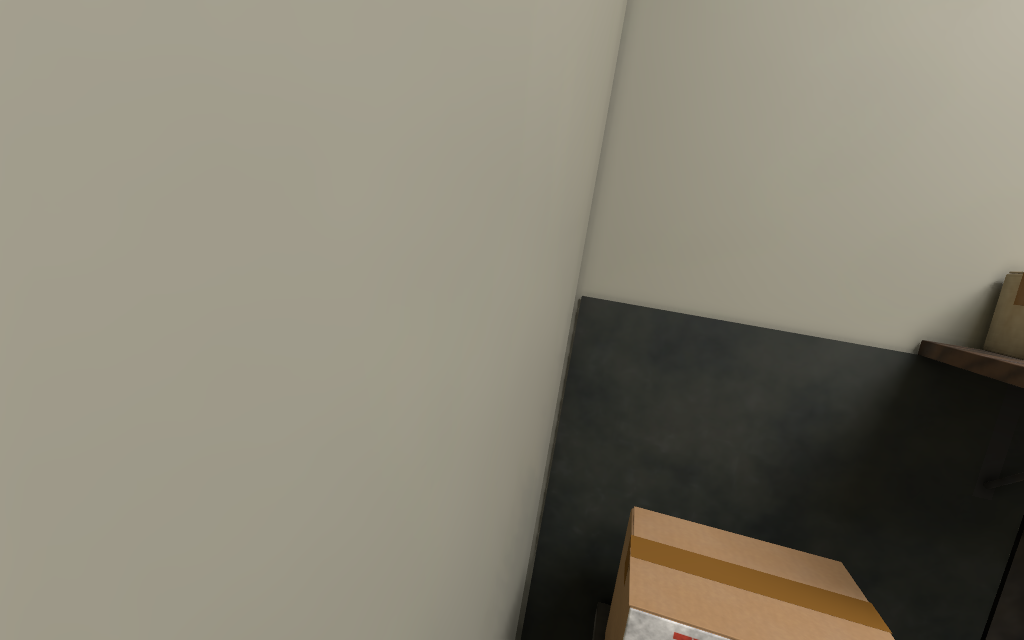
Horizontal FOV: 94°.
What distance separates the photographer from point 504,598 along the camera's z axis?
1.951ft

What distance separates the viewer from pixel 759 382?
669mm

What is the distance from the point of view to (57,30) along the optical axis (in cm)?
6.4

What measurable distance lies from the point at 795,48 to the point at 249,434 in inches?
30.08

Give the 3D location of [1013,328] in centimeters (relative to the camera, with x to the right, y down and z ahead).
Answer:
(58.0, 1.0, 55.3)

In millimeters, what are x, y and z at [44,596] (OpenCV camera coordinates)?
(-74, 44, 76)

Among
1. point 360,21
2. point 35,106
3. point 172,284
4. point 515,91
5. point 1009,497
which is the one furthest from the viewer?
point 1009,497

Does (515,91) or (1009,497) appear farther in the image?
(1009,497)

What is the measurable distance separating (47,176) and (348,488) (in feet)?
0.411

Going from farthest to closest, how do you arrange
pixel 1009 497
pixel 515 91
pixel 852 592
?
1. pixel 1009 497
2. pixel 852 592
3. pixel 515 91

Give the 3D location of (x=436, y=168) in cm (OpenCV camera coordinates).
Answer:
(-2.9, -5.8, 18.4)

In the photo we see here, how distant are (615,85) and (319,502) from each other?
2.264ft

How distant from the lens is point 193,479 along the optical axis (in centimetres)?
10.0

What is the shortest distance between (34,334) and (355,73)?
0.093 metres

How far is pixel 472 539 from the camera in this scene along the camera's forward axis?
0.362 m

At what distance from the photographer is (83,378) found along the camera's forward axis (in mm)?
76

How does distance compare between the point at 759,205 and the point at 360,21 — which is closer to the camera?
the point at 360,21

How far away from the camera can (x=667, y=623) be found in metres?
0.457

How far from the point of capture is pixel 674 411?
0.703 m

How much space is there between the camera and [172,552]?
98 mm

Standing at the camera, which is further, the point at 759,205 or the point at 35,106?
the point at 759,205

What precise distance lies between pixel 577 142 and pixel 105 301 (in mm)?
464

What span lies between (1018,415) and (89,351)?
34.70 inches
